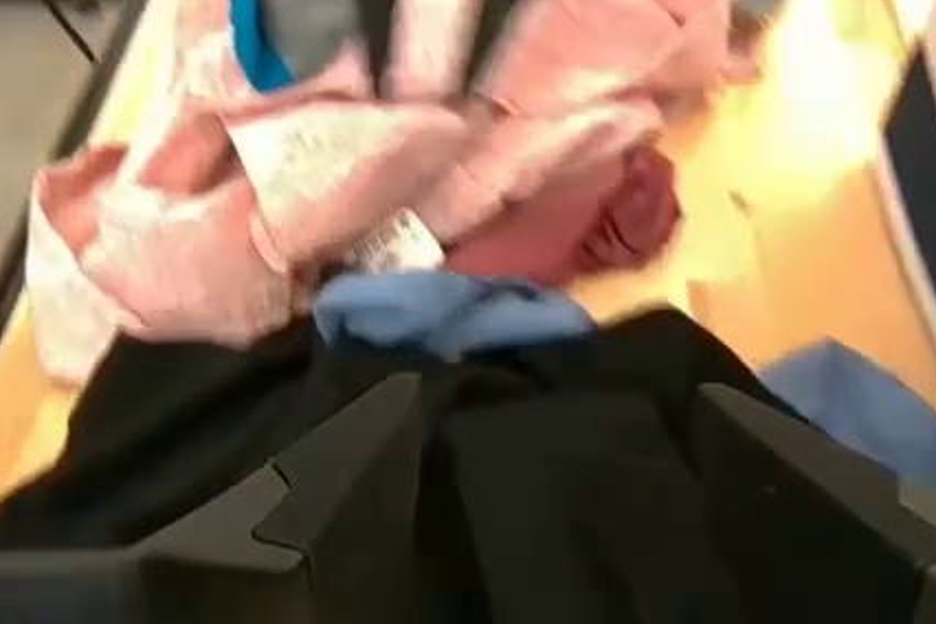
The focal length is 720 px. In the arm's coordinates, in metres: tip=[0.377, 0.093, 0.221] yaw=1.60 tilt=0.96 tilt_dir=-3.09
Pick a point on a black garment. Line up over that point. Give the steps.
Black garment: at (583, 589)
Spot straight below the gripper: (543, 584)
Gap right in the image ~ 0.012 m
Gap up in the image ~ -0.001 m
Image right, in the arm's axes = (cos(yaw), sin(yaw)) = (cos(1.60), sin(1.60)) = (-0.029, 1.000)
Image up, in the arm's axes = (-sin(yaw), cos(yaw)) = (-1.000, -0.029)
Move = gap right * image right + gap up * image up = 0.012 * (-0.029, 1.000) + (-0.001) * (-1.000, -0.029) = (0.001, 0.012) m
Target = tip + move = (0.377, 0.093) + (0.001, 0.012) = (0.378, 0.105) m
Length of the move = sqrt(0.001**2 + 0.012**2) = 0.012 m
Already lined up (within 0.02 m)? 0.012 < 0.02, so yes
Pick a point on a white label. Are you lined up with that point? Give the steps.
White label: at (400, 247)
Spot straight below the gripper: (543, 584)
Gap right in the image ~ -0.065 m
Gap up in the image ~ 0.177 m
Image right, in the arm's axes = (cos(yaw), sin(yaw)) = (cos(1.60), sin(1.60)) = (-0.029, 1.000)
Image up, in the arm's axes = (-sin(yaw), cos(yaw)) = (-1.000, -0.029)
Move = gap right * image right + gap up * image up = -0.065 * (-0.029, 1.000) + 0.177 * (-1.000, -0.029) = (-0.175, -0.070) m
Target = tip + move = (0.377, 0.093) + (-0.175, -0.070) = (0.202, 0.023) m
Length of the move = sqrt((-0.175)**2 + (-0.070)**2) = 0.188 m
Lined up (within 0.02 m)? 0.188 >= 0.02, so no
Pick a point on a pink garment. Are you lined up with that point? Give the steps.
Pink garment: at (596, 220)
Spot straight below the gripper: (543, 584)
Gap right in the image ~ 0.038 m
Gap up in the image ~ 0.203 m
Image right, in the arm's axes = (cos(yaw), sin(yaw)) = (cos(1.60), sin(1.60)) = (-0.029, 1.000)
Image up, in the arm's axes = (-sin(yaw), cos(yaw)) = (-1.000, -0.029)
Move = gap right * image right + gap up * image up = 0.038 * (-0.029, 1.000) + 0.203 * (-1.000, -0.029) = (-0.204, 0.032) m
Target = tip + move = (0.377, 0.093) + (-0.204, 0.032) = (0.173, 0.125) m
Length of the move = sqrt((-0.204)**2 + 0.032**2) = 0.206 m
Lined up (within 0.02 m)? 0.206 >= 0.02, so no
